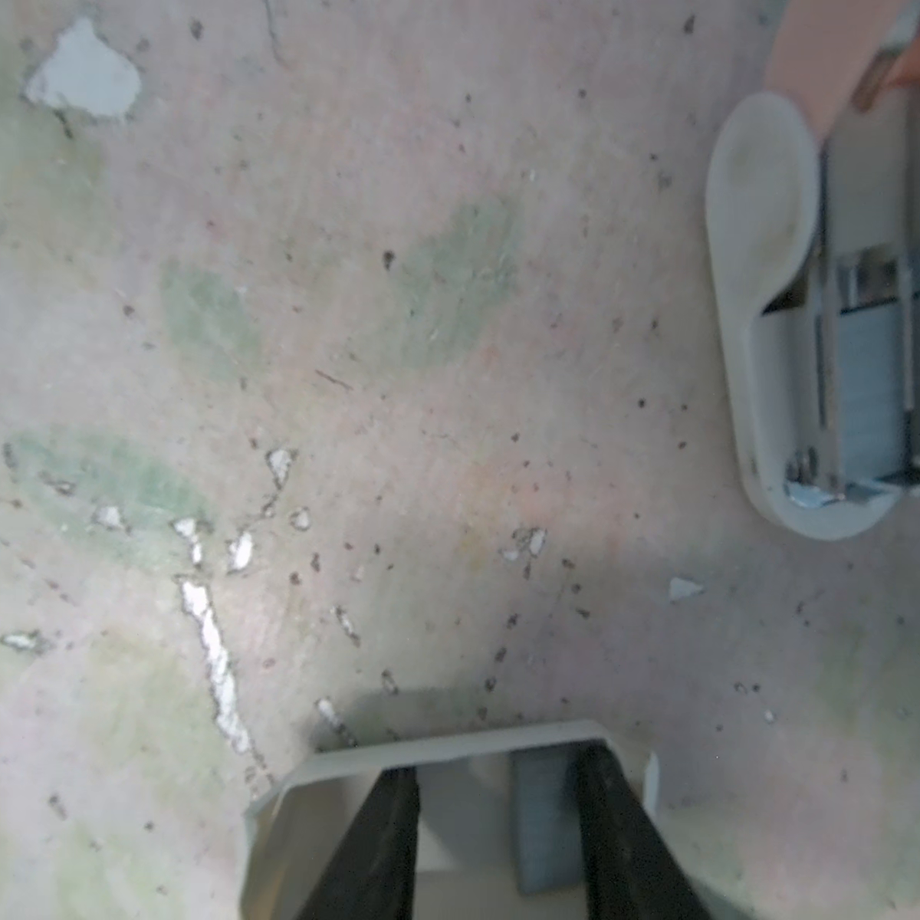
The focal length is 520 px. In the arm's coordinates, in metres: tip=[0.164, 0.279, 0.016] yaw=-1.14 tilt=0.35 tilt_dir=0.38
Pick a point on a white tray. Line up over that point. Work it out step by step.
White tray: at (444, 753)
Where the gripper would land: (485, 777)
Error right in the image: about -0.007 m
Error up in the image: about 0.006 m
Image right, in the arm's axes = (cos(yaw), sin(yaw)) = (cos(-1.14), sin(-1.14)) = (0.418, -0.909)
Image up, in the arm's axes = (-sin(yaw), cos(yaw)) = (0.909, 0.418)
Move = error right * image right + error up * image up = -0.007 * (0.418, -0.909) + 0.006 * (0.909, 0.418) = (0.003, 0.009) m
New position = tip + move = (0.164, 0.279) + (0.003, 0.009) = (0.167, 0.288) m
Length of the move = sqrt(0.003^2 + 0.009^2) = 0.009 m
Lined up before moving (within 0.02 m)? 0.009 < 0.02, so yes
